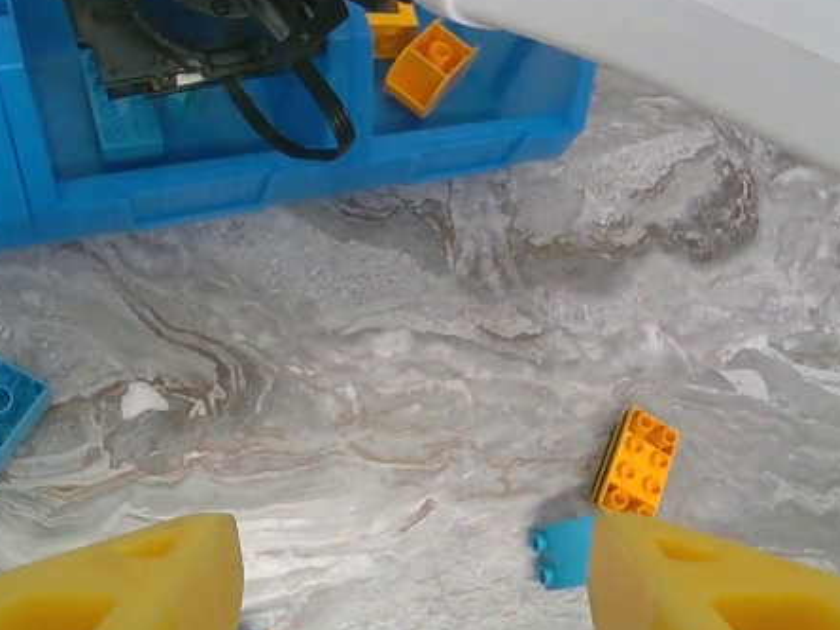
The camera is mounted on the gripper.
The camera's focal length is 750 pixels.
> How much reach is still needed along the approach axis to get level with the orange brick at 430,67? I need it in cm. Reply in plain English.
The axial distance from the jaws to the orange brick at 430,67 is 38.6 centimeters.
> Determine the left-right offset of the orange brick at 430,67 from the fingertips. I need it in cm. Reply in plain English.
To be in line with the orange brick at 430,67, the fingertips should slide 1.0 centimeters to the right.
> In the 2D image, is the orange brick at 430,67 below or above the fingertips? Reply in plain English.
The orange brick at 430,67 appears above the fingertips in the 2D image.
